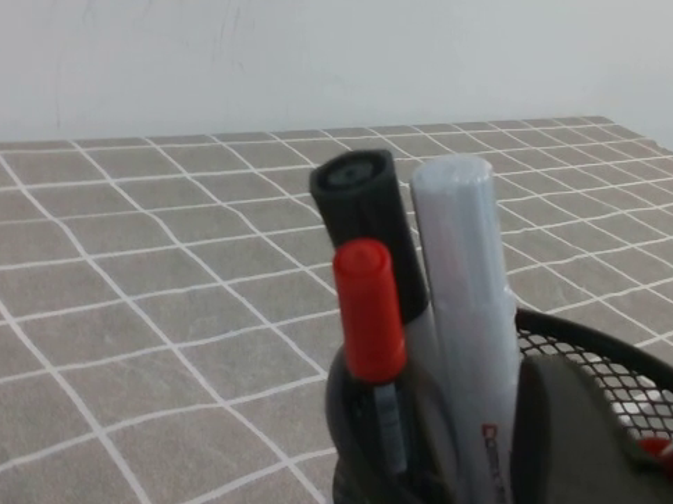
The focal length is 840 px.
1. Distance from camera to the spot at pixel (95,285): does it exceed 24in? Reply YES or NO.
NO
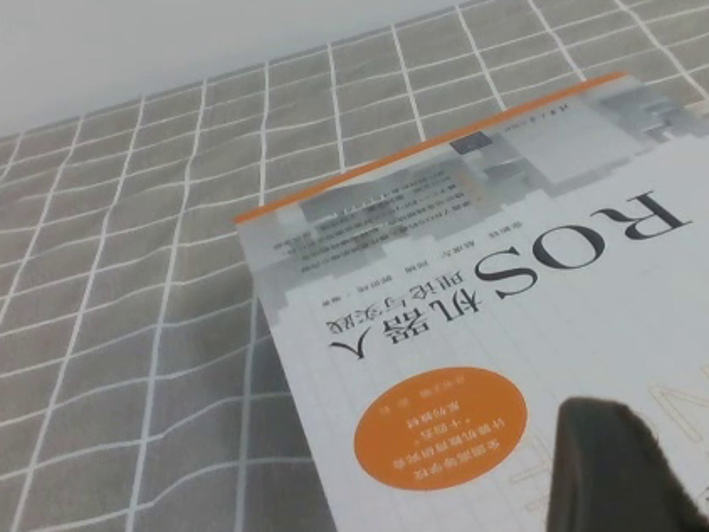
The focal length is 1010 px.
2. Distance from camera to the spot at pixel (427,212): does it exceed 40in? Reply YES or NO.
NO
